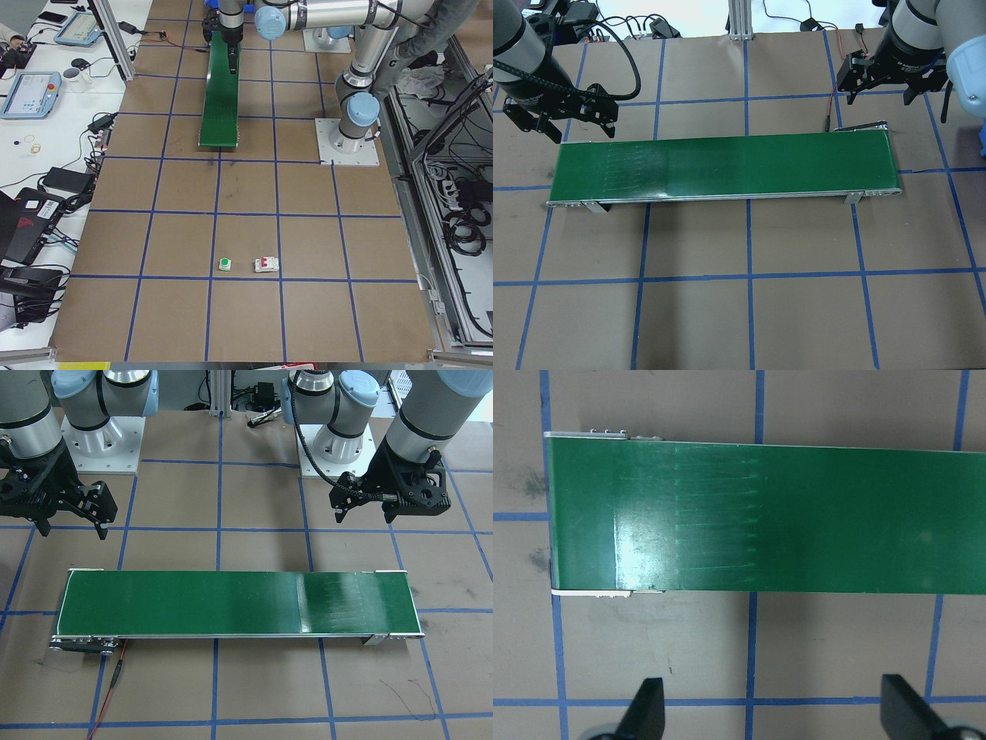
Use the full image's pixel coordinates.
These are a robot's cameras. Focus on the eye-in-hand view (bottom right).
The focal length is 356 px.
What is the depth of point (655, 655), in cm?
45.3
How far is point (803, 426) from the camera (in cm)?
42.0
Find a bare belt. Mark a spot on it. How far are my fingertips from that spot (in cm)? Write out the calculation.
Where the fingertips would meet: pixel (769, 684), depth ~ 16.0 cm
Bare belt: pixel (763, 517), depth ~ 36.8 cm
Ahead = object depth - fingertip depth = 36.8 - 16.0 = 20.8 cm
Right of the fingertips ~ 0.9 cm
Down from the fingertips ~ -9.6 cm
Total distance = sqrt(ahead**2 + right**2 + down**2) = sqrt(20.8**2 + 0.9**2 + (-9.6)**2) = 22.9 cm
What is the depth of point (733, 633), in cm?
45.3
